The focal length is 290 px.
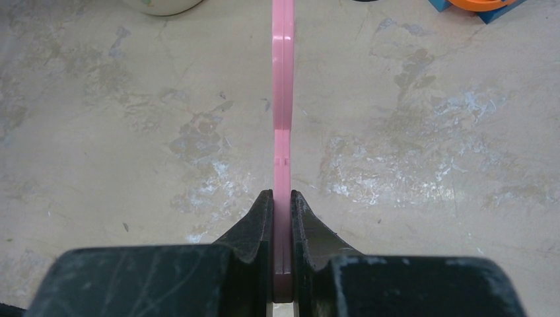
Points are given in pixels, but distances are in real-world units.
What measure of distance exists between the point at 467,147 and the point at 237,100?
0.299 meters

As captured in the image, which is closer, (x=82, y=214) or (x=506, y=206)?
(x=506, y=206)

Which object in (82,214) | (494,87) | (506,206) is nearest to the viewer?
(506,206)

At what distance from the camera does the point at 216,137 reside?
1.332 ft

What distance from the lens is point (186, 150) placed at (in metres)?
0.413

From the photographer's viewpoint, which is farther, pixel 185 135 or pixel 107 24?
pixel 107 24

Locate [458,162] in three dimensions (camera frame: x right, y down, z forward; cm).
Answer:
(20.1, 0.0, 33.0)

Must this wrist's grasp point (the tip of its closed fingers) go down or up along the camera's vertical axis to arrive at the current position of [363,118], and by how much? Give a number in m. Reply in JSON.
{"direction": "up", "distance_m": 0.082}

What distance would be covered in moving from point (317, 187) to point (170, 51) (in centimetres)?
31.7

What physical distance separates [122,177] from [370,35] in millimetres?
411

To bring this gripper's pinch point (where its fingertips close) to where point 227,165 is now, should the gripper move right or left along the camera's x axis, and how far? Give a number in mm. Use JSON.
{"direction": "left", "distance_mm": 78}

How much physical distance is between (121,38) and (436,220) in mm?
549

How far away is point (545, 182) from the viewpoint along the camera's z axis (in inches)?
12.11

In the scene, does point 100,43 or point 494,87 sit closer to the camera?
point 494,87

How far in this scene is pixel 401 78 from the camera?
0.362 m

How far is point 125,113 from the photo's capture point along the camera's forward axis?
1.475 feet

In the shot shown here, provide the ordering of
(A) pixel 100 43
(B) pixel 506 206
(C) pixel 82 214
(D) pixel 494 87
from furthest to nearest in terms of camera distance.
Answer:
(A) pixel 100 43 → (C) pixel 82 214 → (D) pixel 494 87 → (B) pixel 506 206

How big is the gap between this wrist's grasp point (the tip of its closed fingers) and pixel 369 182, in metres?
0.226

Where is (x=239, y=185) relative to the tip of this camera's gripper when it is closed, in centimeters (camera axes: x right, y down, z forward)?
(-6.0, 0.5, 23.7)

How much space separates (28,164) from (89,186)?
13.7 cm

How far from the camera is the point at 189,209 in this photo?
39.6 cm

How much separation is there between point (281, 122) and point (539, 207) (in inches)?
12.92

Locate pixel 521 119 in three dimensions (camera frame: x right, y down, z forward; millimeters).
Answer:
(270, -49, 324)

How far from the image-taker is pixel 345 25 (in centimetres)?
39.2

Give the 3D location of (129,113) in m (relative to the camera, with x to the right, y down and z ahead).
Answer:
(-0.246, -0.076, 0.448)

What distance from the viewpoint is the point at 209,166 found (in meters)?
0.400

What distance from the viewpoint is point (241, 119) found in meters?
0.402
